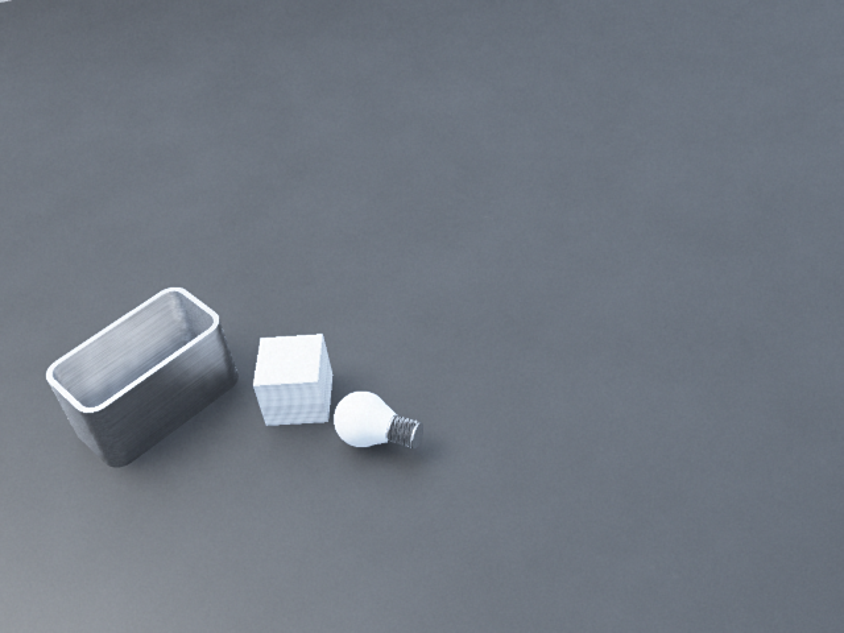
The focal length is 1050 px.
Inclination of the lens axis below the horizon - 45°
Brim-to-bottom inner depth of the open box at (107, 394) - 1.6 inches
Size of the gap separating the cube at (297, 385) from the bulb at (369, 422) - 0.3 inches
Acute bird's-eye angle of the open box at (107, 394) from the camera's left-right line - 45°
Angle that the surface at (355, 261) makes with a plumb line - 90°
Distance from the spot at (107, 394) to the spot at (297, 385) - 4.5 inches
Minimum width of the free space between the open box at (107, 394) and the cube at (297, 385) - 0.8 inches
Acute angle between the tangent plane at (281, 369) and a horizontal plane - 0°
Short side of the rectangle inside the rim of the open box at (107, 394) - 1.6 inches
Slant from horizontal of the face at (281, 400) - 90°
